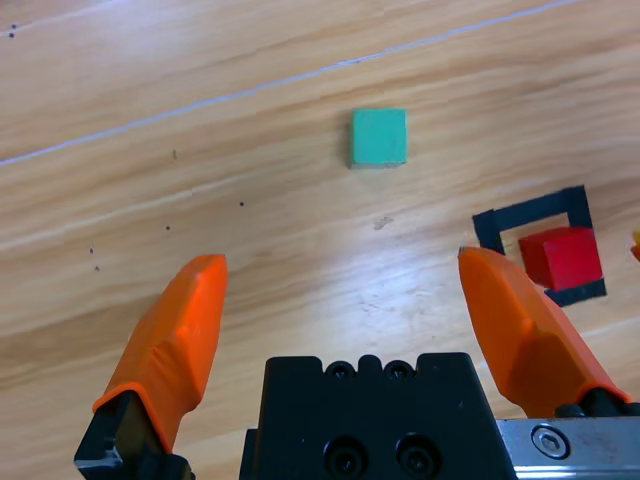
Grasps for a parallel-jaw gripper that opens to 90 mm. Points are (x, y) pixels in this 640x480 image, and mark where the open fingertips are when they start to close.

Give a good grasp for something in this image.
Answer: [[335, 143], [411, 144]]

